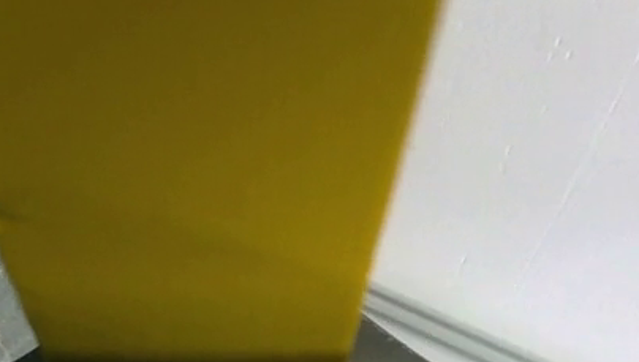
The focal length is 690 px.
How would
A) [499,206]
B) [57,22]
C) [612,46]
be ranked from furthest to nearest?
1. [499,206]
2. [612,46]
3. [57,22]

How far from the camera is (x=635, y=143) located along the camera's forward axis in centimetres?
61.0

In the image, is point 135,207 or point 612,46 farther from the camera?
point 612,46

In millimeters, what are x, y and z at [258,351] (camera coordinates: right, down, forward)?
(-6, 17, 69)

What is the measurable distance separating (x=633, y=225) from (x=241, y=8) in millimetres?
674

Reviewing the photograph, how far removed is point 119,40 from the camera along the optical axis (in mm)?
44

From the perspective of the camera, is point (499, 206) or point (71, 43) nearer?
point (71, 43)

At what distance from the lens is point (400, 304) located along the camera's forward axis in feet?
0.338

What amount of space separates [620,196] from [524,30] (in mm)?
176

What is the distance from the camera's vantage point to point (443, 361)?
0.083m

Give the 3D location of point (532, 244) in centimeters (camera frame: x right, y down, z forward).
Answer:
(20.6, 6.2, 70.5)

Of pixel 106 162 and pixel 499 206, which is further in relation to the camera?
pixel 499 206

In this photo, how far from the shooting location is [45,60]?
44 mm

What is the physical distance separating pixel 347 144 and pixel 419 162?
0.655 metres

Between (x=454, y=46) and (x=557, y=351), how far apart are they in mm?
362

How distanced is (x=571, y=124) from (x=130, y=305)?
23.96 inches

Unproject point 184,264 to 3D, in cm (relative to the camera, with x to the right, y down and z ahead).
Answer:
(-1.2, 0.7, 5.9)

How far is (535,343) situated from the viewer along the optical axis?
774mm

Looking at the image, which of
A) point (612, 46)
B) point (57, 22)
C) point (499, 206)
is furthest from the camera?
point (499, 206)

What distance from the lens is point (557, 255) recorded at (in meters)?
0.702

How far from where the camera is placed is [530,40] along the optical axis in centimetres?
59.2

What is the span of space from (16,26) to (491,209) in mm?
684

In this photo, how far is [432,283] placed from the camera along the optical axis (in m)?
0.783
